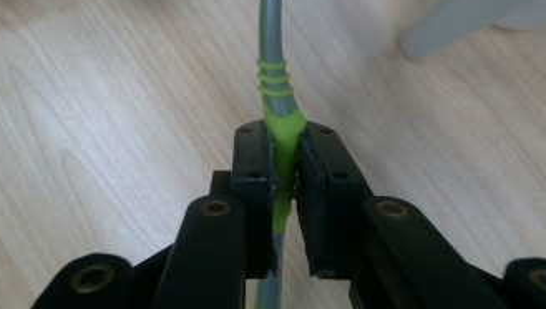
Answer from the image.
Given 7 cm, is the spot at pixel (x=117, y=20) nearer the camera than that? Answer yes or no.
No.
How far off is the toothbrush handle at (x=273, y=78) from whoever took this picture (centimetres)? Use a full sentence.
From where the picture was taken, the toothbrush handle at (x=273, y=78) is about 9.3 cm away.
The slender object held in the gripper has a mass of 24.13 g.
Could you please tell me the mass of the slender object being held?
24.13 g.
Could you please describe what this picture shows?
Two black gripper jaws are holding a slender grey and lime-green object with ridges above a light wood-grain surface, with part of a grey object at the top right.
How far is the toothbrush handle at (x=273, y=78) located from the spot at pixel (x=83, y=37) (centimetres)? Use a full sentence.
The toothbrush handle at (x=273, y=78) and the spot at pixel (x=83, y=37) sit about 12.4 cm from each other.
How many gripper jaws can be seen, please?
Two jaws.
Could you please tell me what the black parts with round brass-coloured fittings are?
They are the jaws and linkages of a gripper.
